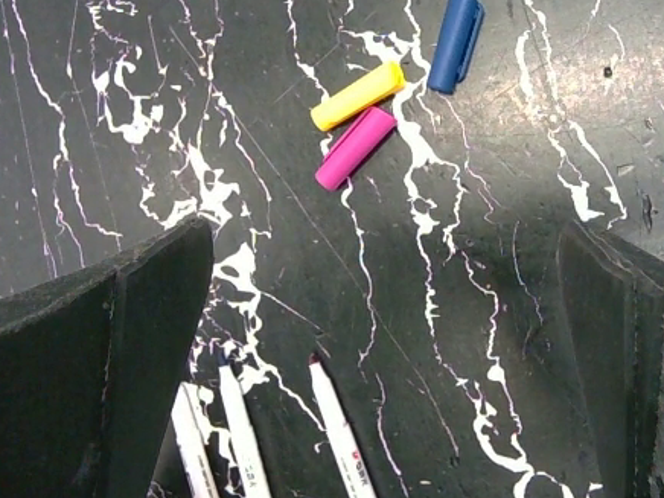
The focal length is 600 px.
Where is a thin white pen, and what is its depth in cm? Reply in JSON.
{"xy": [343, 440], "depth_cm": 25.4}
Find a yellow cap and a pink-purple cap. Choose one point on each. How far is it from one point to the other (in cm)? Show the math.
Yellow cap: at (387, 78), depth ≈ 24.7 cm
Pink-purple cap: at (349, 151), depth ≈ 25.1 cm
Difference in the image plane ≈ 3.4 cm
Depth difference = 25.1 − 24.7 = 0.4 cm
Total distance = √(difference in the image plane² + depth difference²) = √(3.4² + 0.4²) = 3.4 cm
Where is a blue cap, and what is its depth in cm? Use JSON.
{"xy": [465, 12], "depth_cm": 24.0}
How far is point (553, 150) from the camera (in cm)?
24.3
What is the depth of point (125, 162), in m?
0.284
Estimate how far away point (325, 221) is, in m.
0.263
